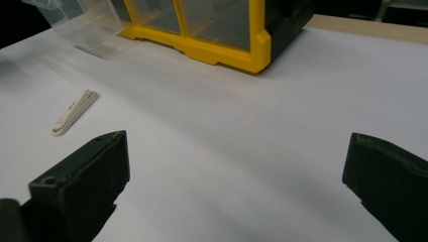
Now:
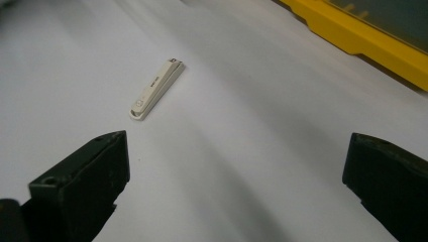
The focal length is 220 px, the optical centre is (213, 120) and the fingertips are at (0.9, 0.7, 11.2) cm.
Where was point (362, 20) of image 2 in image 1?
[215, 43]
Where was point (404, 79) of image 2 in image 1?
[243, 69]
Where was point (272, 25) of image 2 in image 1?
[162, 59]
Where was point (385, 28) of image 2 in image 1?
[227, 44]
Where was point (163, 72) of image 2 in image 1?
[78, 99]
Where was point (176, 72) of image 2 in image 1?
[90, 99]
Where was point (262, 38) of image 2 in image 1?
[156, 68]
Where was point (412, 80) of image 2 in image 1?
[247, 68]
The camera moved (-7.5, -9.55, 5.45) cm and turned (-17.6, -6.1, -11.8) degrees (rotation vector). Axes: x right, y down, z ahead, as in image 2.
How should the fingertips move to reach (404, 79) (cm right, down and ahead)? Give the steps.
Match in image 1: (243, 69)
Lens distortion: small
Corrected for the turn = (243, 69) rotated by (17.6, 6.1, 11.8) degrees = (292, -1)
Shift in x = 292 - 404 = -112 px
Pixels from centre = 292 - 213 = 79 px
Depth = (focal length * move right - pixels from centre * move ahead) / shift = (220 * (-7.5) - 79 * 5.45) / (-112) = (-1650 - 430.55) / (-112) = -2080.55 / (-112) = 18.6 cm
Right of the camera ~ 16.3 cm
Down from the camera ~ -3.6 cm
From the fingertips = (right, down, depth) - fingertips = (16.3, -3.6, 18.6) - (0.9, 0.7, 11.2) = (15.4, -4.3, 7.4) cm
If I closed now, would that point be between the fingertips? no
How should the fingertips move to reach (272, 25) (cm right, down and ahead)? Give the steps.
Match in image 1: (162, 59)
Lens distortion: small
Corrected for the turn = (162, 59) rotated by (17.6, 6.1, 11.8) degrees = (203, -30)
Shift in x = 203 - 272 = -69 px
Pixels from centre = 203 - 213 = -10 px
Depth = (focal length * move right - pixels from centre * move ahead) / shift = (220 * (-7.5) - (-10) * 5.45) / (-69) = (-1650 - (-54.5)) / (-69) = -1595.5 / (-69) = 23.1 cm
Right of the camera = (x - centre x) * depth / focal length = (272 - 213) * 23.1 / 220 = 6.2 cm
Down from the camera = (y - centre y) * depth / focal length = (25 - 120) * 23.1 / 220 = -10.0 cm
From the fingertips = (right, down, depth) - fingertips = (6.2, -10.0, 23.1) - (0.9, 0.7, 11.2) = (5.3, -10.7, 11.9) cm
If I closed now, would that point be between the fingertips? no
